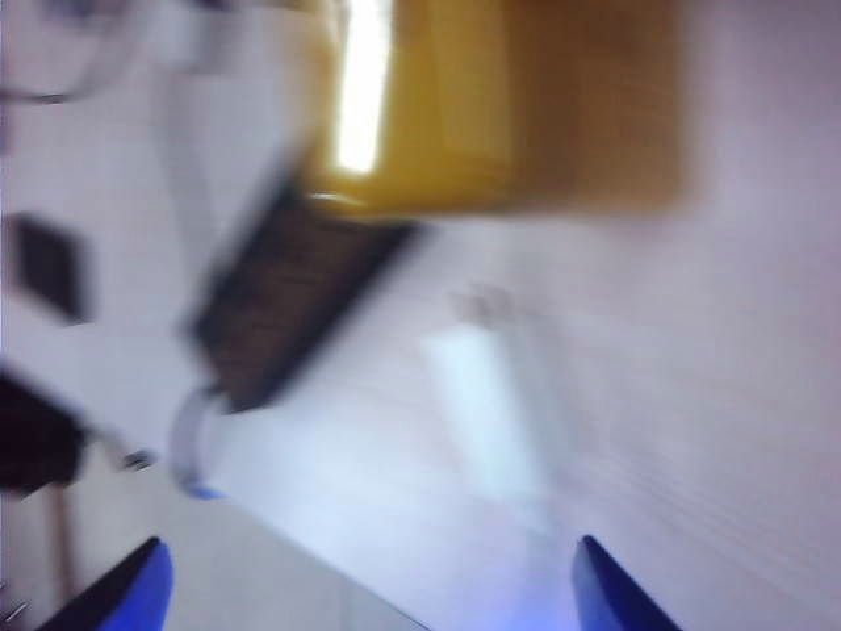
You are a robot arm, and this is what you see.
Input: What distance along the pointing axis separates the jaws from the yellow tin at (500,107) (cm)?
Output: Along the tool axis, the yellow tin at (500,107) sits beyond the tool tip by 6.5 cm.
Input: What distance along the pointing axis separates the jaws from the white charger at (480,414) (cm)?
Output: Along the tool axis, the white charger at (480,414) sits beyond the tool tip by 15.9 cm.
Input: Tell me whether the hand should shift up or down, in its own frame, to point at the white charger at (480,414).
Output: To aim directly at the white charger at (480,414), the end effector must shift, in its own frame, down.
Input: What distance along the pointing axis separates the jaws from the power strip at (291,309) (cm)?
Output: Along the tool axis, the power strip at (291,309) sits beyond the tool tip by 21.1 cm.
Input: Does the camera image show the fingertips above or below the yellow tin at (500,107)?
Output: The fingertips appear below the yellow tin at (500,107) in the camera image.
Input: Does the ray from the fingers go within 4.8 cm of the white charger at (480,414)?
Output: no
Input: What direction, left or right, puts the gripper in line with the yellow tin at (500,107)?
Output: Measured against the claw, the yellow tin at (500,107) lies right.
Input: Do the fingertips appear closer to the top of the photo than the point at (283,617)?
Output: Yes.
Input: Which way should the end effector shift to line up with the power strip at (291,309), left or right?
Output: To center on the power strip at (291,309), the arm must translate left.
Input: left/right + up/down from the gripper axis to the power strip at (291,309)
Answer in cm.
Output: The alignment correction needed for the power strip at (291,309) in the gripper's frame is 6.9 cm to the left and 8.4 cm down.
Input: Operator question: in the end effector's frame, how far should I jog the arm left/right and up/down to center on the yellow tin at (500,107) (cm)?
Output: The in-plane displacement from the gripper axis to the yellow tin at (500,107) amounts to 2.2 cm to the right and 5.4 cm up.
